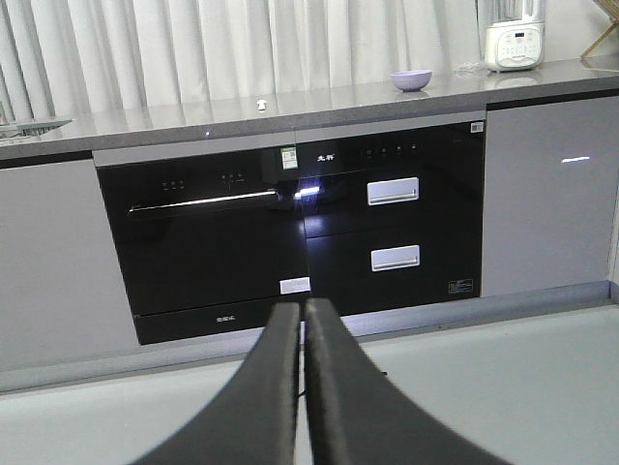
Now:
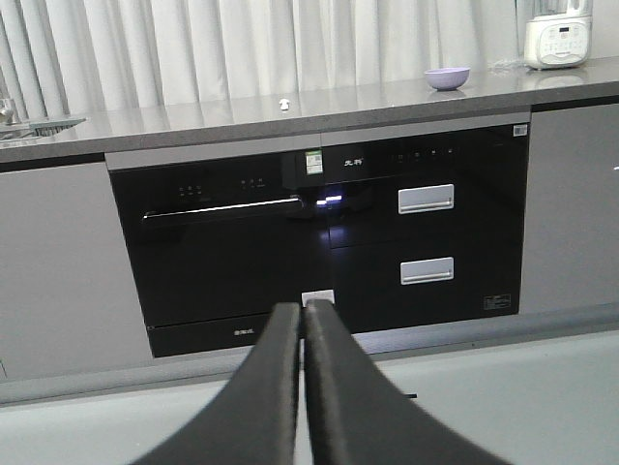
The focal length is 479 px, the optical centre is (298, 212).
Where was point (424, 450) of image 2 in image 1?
on the gripper
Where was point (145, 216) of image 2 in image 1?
[131, 209]
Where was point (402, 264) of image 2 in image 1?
[373, 253]
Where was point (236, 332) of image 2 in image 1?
[218, 319]
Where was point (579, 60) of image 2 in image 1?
[534, 63]
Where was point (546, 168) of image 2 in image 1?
[502, 161]
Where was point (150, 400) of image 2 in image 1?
[137, 385]
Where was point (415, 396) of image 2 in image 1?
[386, 374]
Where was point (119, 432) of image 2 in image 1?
[108, 415]
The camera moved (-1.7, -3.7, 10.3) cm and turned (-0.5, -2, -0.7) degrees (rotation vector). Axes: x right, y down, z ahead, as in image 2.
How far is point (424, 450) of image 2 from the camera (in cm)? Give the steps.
In image 1: it moves with the camera, so can't triangulate
Depth ≈ 6.0 cm
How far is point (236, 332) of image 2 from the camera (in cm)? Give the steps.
In image 1: (218, 319)
Lens distortion: small
With the camera's turn undone = (218, 319) rotated by (0.5, 2, 0.7) degrees = (234, 313)
Parallax in y = 313 - 332 = -19 px
Pixels from centre = 313 - 212 = 101 px
Depth = (focal length × move down - pixels from centre × move ahead) / parallax = (479 × (-3.7) - 101 × 10.3) / (-19) = (-1772.3 - 1040.3) / (-19) = -2812.6 / (-19) = 148.0 cm
